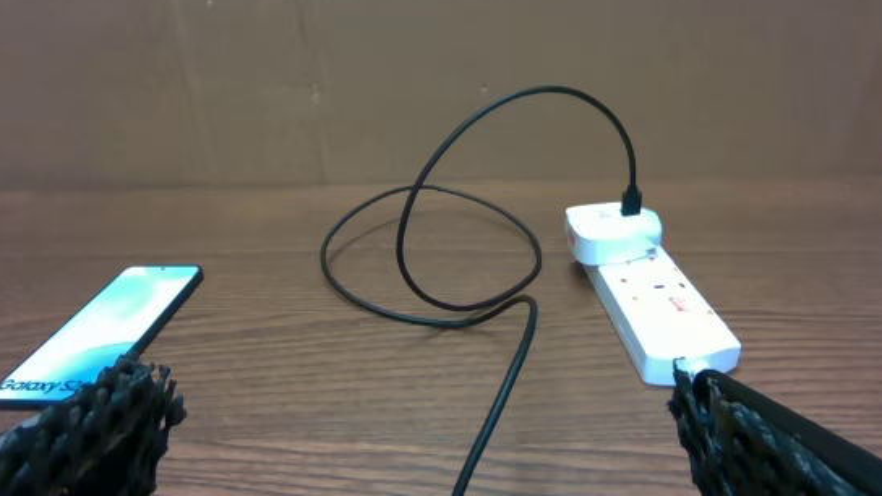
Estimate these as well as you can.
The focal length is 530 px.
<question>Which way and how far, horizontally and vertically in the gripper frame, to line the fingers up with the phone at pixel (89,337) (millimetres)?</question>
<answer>256 left and 182 down</answer>
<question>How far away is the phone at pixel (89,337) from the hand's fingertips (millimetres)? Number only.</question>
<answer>394</answer>
